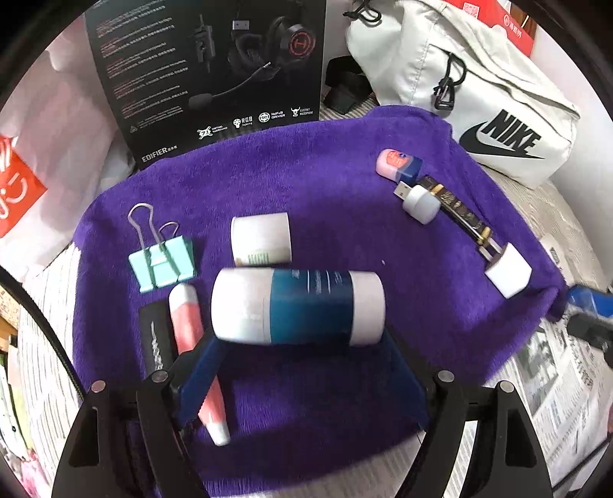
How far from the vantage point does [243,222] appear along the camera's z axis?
0.399ft

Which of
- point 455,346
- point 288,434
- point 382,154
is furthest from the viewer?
point 382,154

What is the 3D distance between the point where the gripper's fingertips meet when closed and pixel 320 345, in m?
0.016

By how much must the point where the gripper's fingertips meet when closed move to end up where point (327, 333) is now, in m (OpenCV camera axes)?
(0.011, -0.006, -0.035)

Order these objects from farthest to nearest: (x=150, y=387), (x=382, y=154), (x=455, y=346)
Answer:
(x=382, y=154)
(x=455, y=346)
(x=150, y=387)

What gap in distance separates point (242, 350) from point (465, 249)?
0.172m

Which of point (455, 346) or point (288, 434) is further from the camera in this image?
point (455, 346)

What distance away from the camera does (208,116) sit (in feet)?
0.593

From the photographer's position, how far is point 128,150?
0.175 meters

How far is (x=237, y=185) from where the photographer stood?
0.169m

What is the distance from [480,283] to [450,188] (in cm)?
9.6

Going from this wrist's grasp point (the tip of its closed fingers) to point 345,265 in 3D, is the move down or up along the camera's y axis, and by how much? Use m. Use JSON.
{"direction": "up", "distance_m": 0.035}

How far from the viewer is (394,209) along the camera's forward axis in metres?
0.165

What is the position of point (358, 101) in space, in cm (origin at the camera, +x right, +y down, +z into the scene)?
(7.3, -21.8, 25.0)

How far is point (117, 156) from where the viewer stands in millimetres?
165

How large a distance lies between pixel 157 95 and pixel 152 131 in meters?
0.038

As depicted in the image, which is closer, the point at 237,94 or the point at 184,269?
the point at 184,269

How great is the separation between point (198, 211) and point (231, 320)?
104 millimetres

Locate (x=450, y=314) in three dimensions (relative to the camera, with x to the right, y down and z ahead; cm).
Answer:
(9.5, 3.1, 12.8)

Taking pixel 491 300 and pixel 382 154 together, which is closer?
pixel 491 300

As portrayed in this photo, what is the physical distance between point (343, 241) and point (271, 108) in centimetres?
16.6

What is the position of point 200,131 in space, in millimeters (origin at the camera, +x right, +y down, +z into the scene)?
(-102, -135, 191)

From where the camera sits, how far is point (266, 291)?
0.318 feet

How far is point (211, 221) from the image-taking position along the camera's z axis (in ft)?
0.517

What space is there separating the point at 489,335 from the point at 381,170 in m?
0.152

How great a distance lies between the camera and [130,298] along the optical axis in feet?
0.419

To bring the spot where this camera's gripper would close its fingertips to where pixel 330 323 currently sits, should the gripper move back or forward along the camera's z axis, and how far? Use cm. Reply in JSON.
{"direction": "back", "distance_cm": 3.6}
